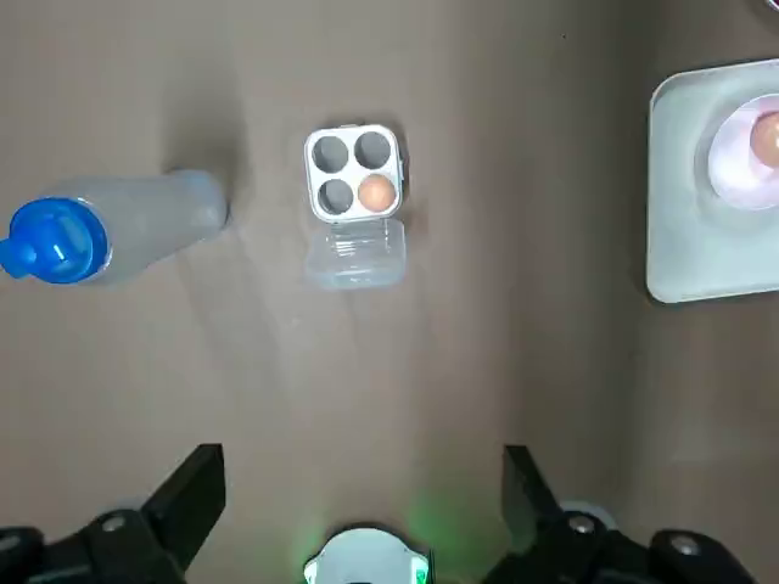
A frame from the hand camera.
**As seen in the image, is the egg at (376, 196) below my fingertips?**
No.

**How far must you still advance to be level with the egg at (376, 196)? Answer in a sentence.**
The approach depth from the fingertips to the egg at (376, 196) is about 0.381 meters.

